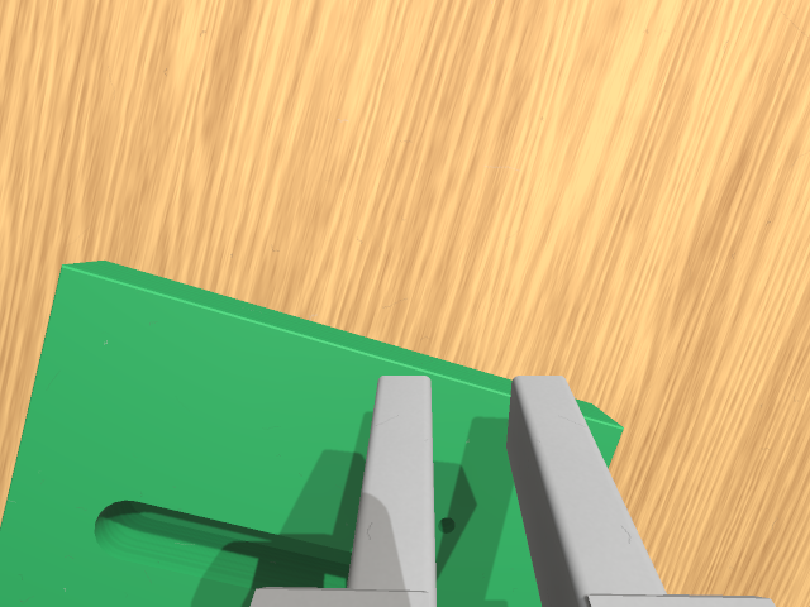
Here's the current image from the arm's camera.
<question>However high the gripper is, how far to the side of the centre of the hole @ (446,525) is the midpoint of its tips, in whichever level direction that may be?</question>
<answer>4.0 cm.</answer>
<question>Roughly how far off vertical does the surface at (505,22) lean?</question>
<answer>90 deg.</answer>
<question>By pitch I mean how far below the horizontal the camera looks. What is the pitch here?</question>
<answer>80 deg.</answer>
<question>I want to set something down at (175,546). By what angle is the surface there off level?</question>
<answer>90 deg.</answer>
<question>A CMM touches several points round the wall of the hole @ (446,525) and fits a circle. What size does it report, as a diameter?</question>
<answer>0.5 cm.</answer>
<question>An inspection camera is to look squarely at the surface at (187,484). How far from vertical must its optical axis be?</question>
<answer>0 deg.</answer>
